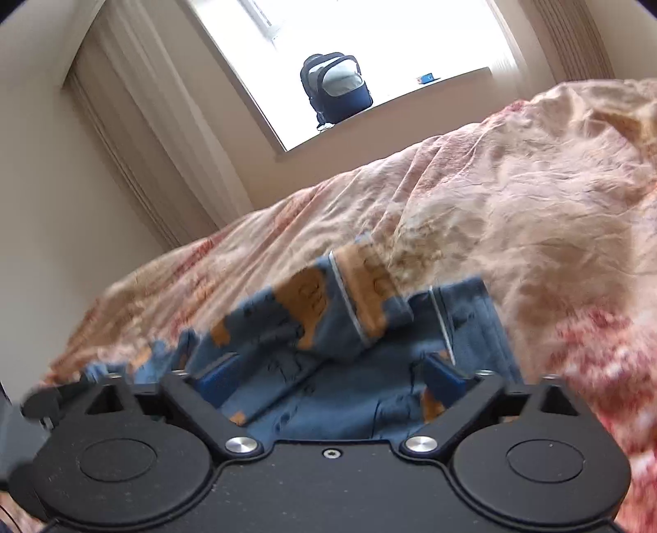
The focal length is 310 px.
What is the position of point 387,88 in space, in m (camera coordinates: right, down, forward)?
(0.338, -1.211, 1.610)

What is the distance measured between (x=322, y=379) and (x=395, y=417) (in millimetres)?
62

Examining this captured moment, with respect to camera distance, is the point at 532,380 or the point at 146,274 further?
the point at 146,274

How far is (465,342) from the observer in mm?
148

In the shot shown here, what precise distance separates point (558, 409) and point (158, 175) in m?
2.308

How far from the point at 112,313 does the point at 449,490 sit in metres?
0.856

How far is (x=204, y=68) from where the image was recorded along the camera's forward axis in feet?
4.467

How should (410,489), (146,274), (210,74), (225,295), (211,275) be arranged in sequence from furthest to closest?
1. (210,74)
2. (146,274)
3. (211,275)
4. (225,295)
5. (410,489)

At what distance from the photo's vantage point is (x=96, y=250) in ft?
5.752

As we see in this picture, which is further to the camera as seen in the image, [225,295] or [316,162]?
[316,162]

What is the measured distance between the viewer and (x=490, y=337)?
0.445 feet

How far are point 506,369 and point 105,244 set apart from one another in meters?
2.490

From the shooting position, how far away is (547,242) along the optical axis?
15.0 cm

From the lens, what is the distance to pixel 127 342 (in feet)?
1.658

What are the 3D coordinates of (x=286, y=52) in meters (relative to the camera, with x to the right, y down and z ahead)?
(-0.347, -1.743, 1.810)

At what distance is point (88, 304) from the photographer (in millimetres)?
1640

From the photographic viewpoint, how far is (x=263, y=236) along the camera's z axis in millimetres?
464

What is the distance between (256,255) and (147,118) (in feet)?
6.452

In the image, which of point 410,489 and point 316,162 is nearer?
point 410,489

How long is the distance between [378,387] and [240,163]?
1848 mm

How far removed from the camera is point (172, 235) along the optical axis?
2.114 metres

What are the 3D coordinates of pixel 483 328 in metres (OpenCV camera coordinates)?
(0.077, 0.023, 0.142)

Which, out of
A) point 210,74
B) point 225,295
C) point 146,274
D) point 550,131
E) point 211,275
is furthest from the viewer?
point 210,74
